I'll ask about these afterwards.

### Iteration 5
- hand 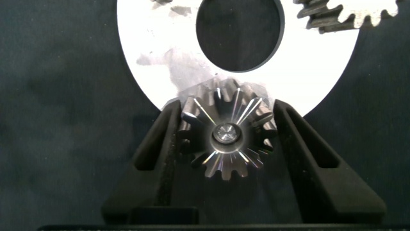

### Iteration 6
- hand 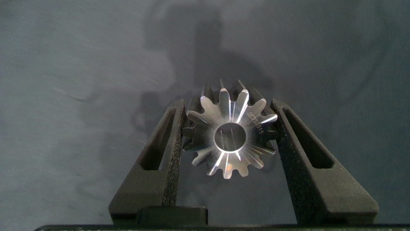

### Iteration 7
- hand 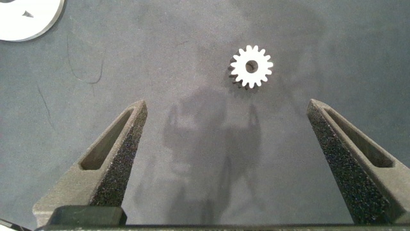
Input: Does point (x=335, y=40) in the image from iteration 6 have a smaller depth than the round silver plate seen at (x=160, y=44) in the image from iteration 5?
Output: Nope
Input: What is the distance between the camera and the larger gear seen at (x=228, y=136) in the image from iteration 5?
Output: Roughly 10.8 centimeters
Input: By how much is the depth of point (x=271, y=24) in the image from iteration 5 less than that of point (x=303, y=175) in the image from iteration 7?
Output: 17.2 centimeters
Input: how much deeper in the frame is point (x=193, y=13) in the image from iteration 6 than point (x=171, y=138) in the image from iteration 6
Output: Roughly 7.2 centimeters
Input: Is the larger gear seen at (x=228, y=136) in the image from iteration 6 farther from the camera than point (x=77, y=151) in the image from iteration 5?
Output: Nope
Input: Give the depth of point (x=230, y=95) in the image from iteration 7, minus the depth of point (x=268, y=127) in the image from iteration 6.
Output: 17.5 centimeters
